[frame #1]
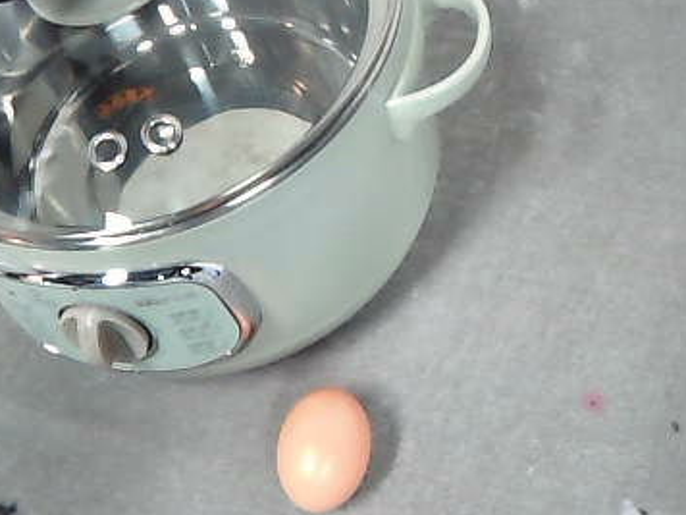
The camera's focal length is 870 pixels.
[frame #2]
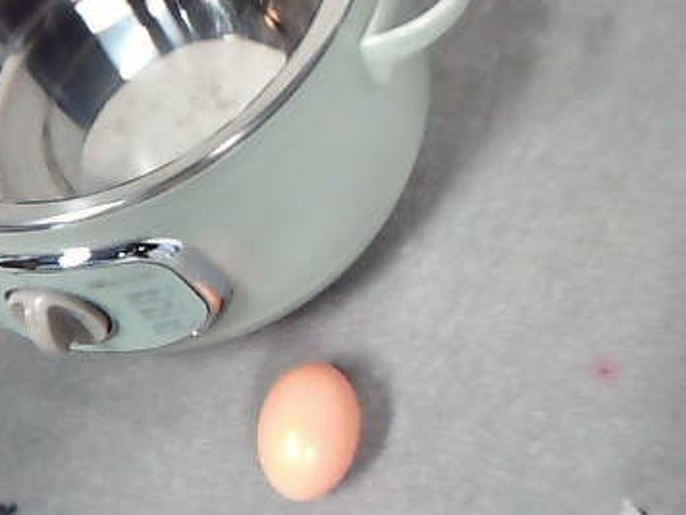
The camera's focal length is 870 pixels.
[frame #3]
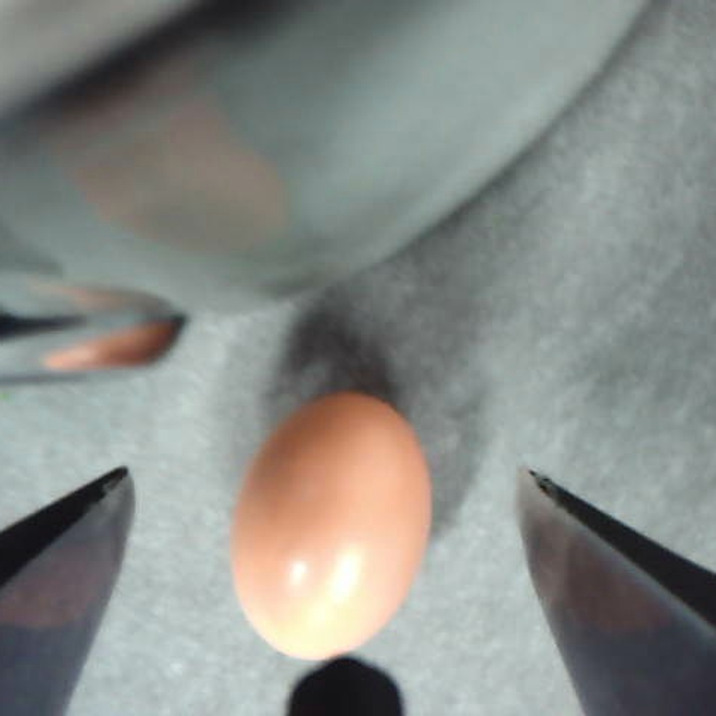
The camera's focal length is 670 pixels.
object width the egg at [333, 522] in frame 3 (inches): 1.6
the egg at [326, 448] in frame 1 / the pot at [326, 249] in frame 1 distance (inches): 3.4
